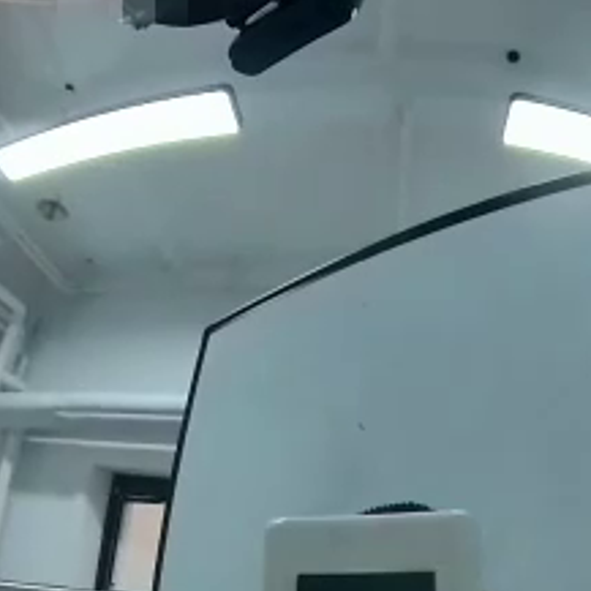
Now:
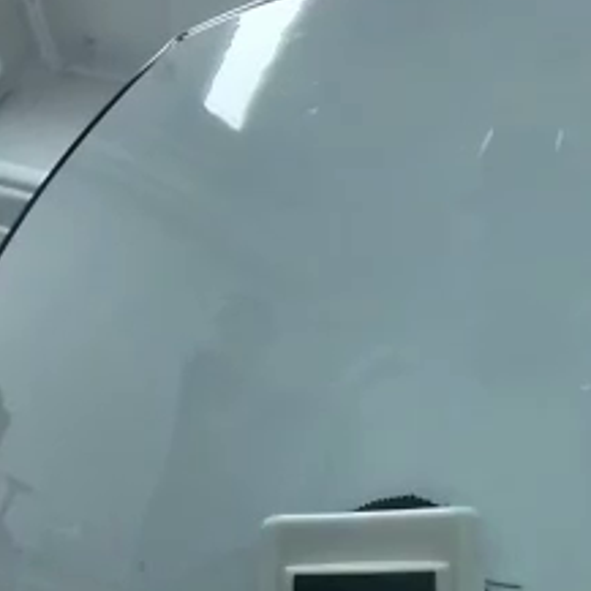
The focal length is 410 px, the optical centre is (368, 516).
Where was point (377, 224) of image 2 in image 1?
hidden
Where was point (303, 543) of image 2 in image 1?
moved
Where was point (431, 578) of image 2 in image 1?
moved
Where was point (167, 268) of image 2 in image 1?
out of view
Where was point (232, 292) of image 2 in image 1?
out of view
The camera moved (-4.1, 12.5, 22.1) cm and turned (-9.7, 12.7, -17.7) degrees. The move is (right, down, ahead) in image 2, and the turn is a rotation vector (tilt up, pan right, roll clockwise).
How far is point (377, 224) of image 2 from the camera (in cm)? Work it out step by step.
Same point in image 1: hidden, so can't triangulate
Estimated depth ≈ 15.3 cm
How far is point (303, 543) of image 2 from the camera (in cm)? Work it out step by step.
Same point in image 1: it moved, so can't triangulate
Estimated depth ≈ 9.2 cm
